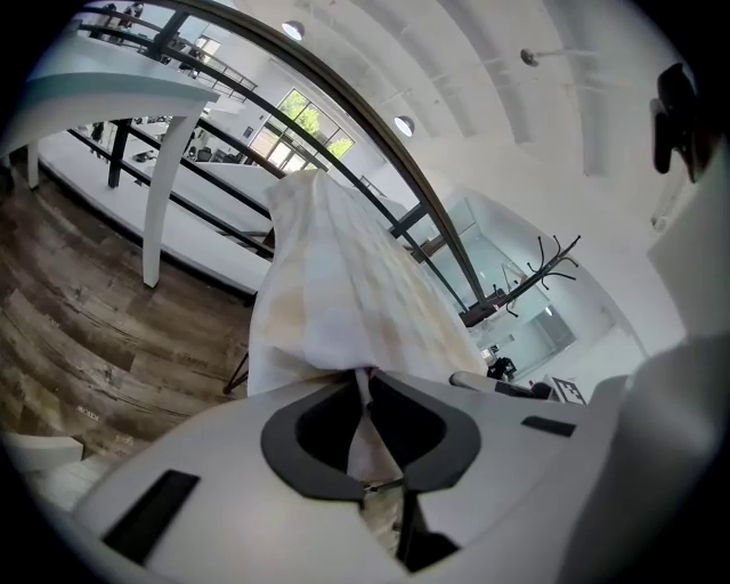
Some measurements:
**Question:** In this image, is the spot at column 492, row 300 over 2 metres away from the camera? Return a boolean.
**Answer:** false

